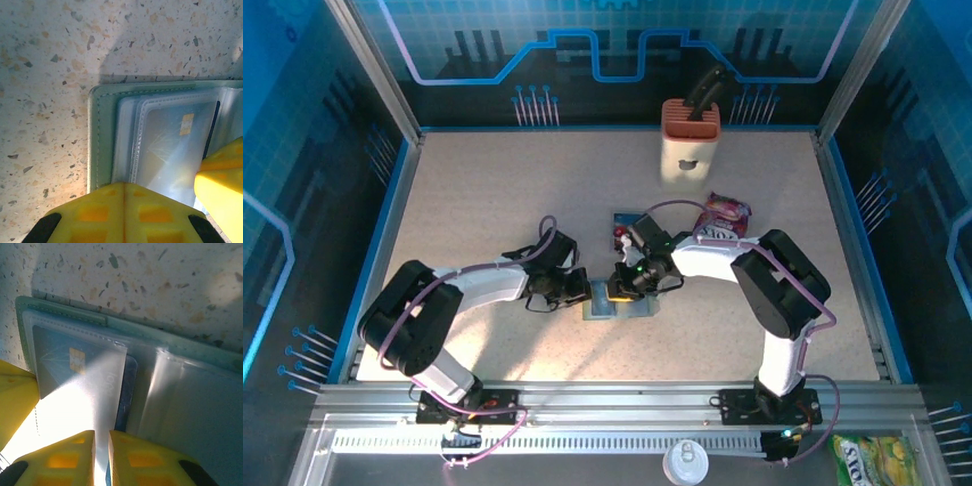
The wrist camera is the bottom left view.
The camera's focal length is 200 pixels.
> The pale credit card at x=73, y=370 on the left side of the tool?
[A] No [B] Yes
B
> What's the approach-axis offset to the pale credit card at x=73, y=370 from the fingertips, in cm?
1.1 centimeters
